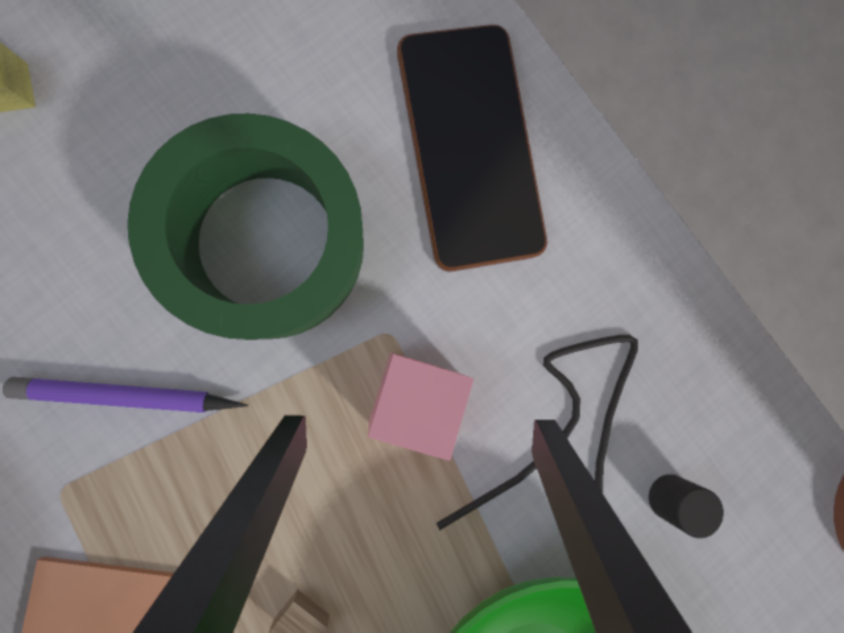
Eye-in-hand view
From the fingertips, the distance to the marker comes to 7.8 in.
The block seen at <300, 616> sits 7.2 in from the gripper's fingertips.
The remaining forward travel before the fingers are even with the block seen at <420, 406> is 3.7 in.
